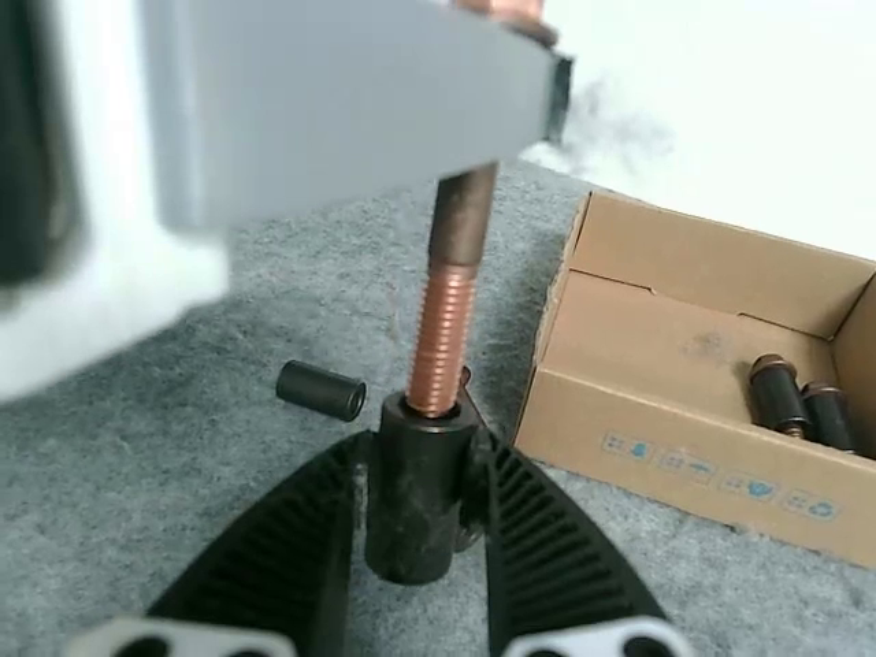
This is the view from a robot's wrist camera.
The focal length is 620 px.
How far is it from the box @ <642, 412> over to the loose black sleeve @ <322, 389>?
12.6 cm
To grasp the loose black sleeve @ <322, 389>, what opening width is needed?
1.7 cm
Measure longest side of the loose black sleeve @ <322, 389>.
3.6 cm
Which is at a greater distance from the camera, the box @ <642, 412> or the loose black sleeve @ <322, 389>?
The loose black sleeve
